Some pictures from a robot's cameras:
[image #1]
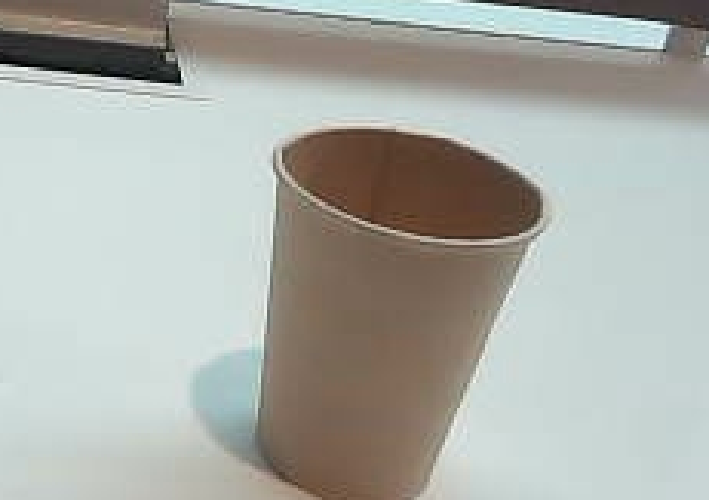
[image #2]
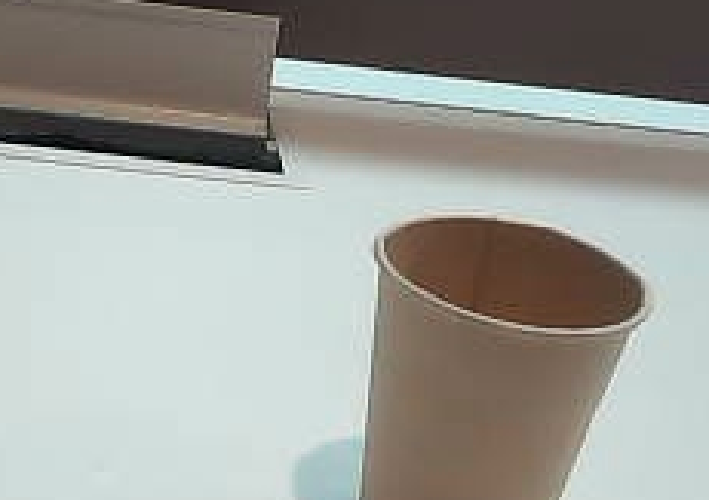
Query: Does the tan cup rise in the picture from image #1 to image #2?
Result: no
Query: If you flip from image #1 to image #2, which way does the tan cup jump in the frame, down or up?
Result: down
